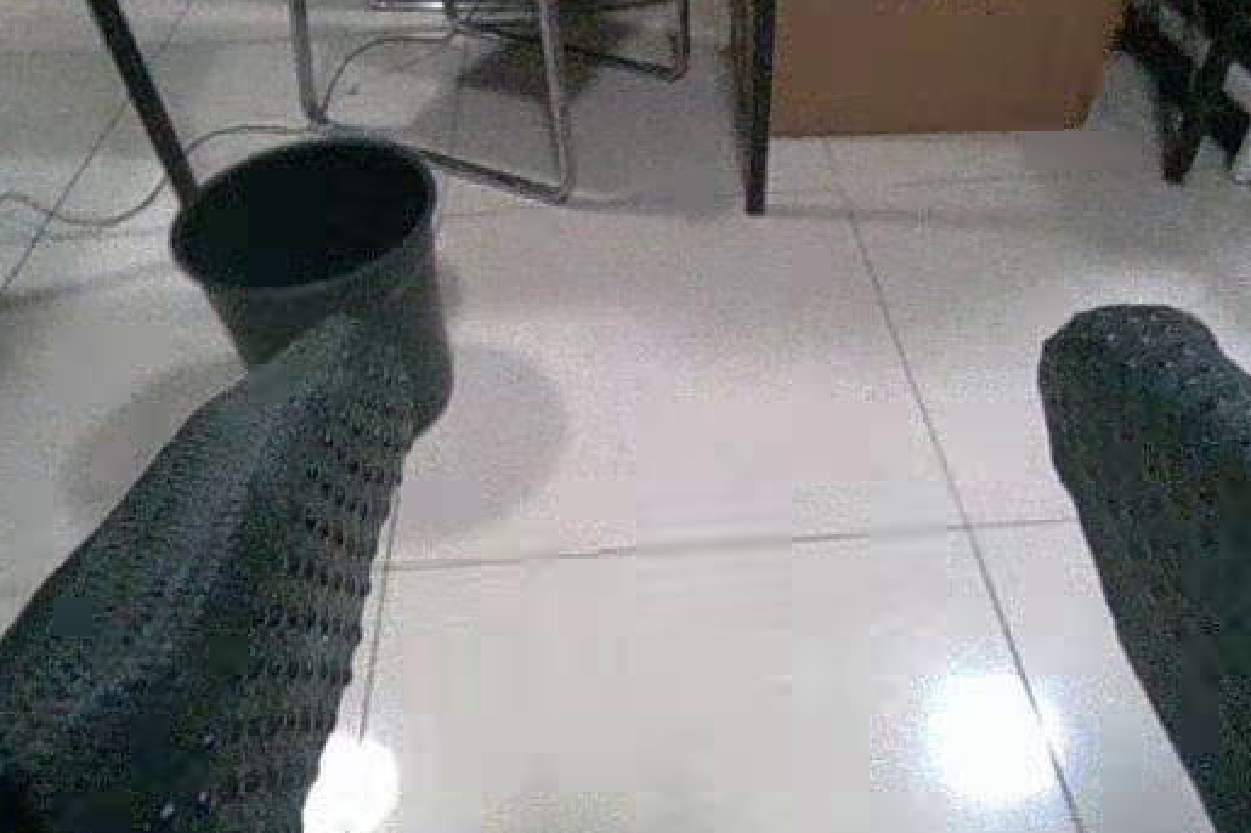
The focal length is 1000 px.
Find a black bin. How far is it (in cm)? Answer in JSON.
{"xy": [358, 214], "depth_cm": 105.3}
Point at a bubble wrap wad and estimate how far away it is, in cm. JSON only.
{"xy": [159, 698], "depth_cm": 5.7}
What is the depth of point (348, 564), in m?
0.085
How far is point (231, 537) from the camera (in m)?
0.065
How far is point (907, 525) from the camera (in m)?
0.952
